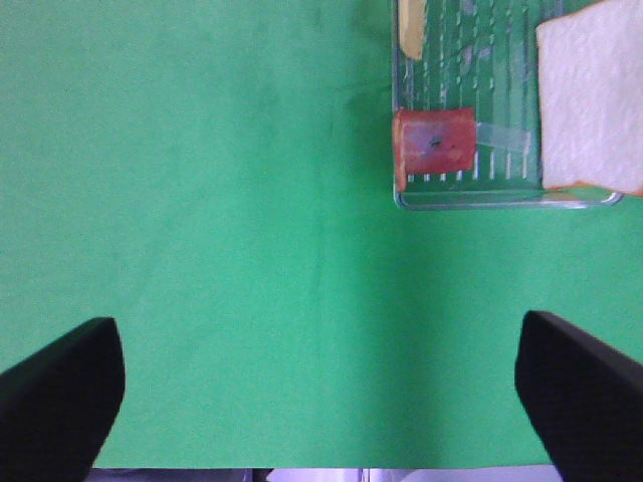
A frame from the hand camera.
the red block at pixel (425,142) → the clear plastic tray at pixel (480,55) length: 6.8 centimeters
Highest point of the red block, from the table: 3.5 centimeters
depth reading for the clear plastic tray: 33.4 centimeters
